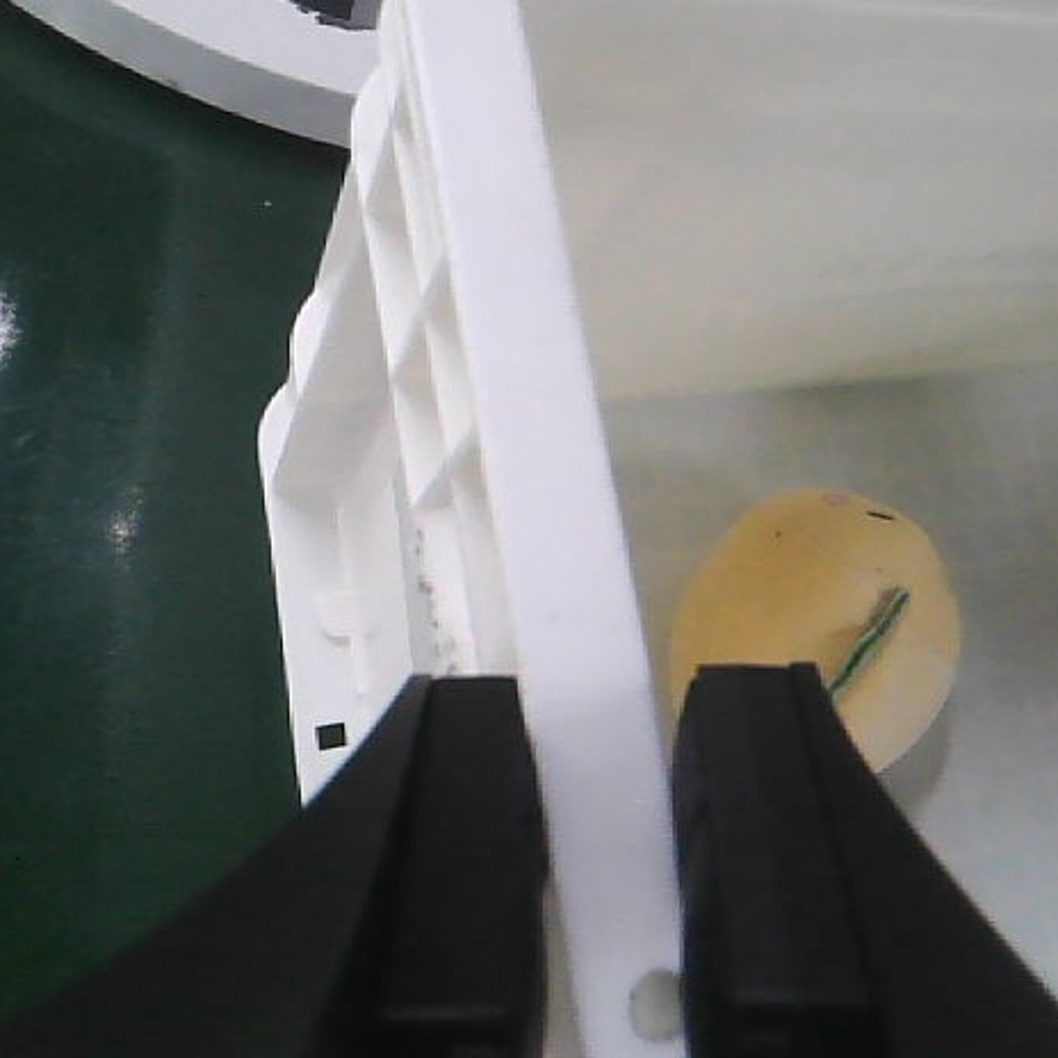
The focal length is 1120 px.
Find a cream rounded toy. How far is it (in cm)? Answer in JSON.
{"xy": [831, 580], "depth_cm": 31.8}
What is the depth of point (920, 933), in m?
0.075
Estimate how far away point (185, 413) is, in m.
0.369
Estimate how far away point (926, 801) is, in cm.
36.7
